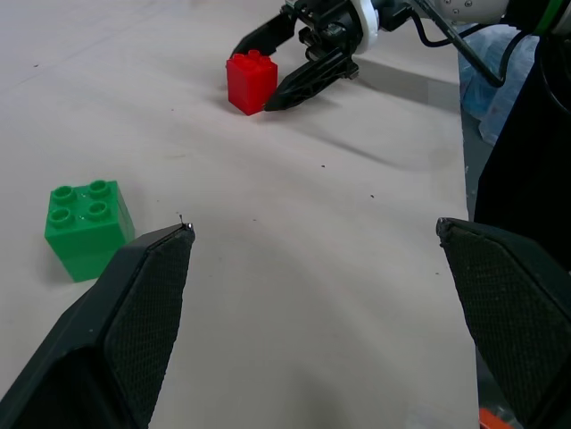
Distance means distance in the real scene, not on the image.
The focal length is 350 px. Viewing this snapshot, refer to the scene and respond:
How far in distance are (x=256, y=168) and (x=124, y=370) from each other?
20.6cm

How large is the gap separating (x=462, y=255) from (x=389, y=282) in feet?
0.346

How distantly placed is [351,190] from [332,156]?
0.040m

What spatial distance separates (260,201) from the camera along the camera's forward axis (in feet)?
0.764

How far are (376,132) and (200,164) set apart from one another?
0.487 ft

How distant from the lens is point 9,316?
6.72 inches

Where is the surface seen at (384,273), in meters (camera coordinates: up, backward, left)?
(-0.032, -0.195, -0.055)

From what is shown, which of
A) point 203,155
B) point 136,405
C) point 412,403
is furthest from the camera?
point 203,155

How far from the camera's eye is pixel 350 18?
0.276m

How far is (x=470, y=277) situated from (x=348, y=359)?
0.092m

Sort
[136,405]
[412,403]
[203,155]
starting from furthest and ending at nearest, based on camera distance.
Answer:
[203,155], [412,403], [136,405]

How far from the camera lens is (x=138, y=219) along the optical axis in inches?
8.49

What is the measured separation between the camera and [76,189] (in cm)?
17.4

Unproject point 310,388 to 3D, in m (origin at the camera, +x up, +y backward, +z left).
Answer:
(-0.074, -0.150, -0.011)

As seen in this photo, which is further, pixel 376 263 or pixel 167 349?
pixel 376 263

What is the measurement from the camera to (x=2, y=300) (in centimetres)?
17.6

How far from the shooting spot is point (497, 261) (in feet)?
0.247

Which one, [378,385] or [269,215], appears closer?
[378,385]

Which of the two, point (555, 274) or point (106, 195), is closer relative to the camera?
point (555, 274)

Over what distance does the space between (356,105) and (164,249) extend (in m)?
0.285

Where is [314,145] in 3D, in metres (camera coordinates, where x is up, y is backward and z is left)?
(0.056, -0.280, -0.023)

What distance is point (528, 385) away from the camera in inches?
2.58

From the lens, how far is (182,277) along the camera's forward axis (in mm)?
91
